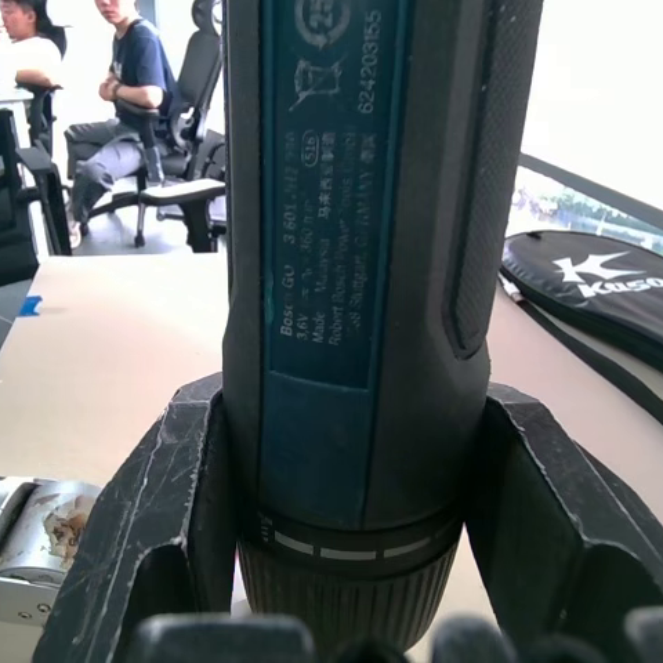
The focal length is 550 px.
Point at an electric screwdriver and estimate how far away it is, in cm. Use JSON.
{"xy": [375, 148], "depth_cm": 5.7}
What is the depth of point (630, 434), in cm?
43.6
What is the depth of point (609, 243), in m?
0.743
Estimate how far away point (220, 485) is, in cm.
7.2
